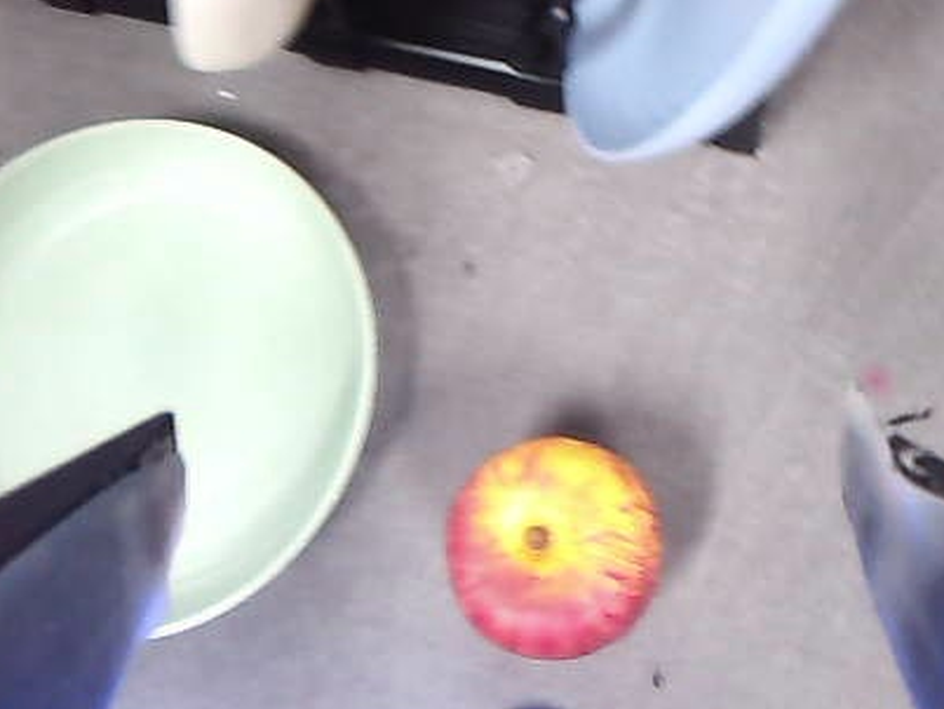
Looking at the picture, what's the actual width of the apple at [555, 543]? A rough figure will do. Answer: 7 centimeters
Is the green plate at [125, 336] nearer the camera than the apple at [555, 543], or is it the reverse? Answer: The apple
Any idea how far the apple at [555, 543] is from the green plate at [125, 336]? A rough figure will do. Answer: 21 centimeters
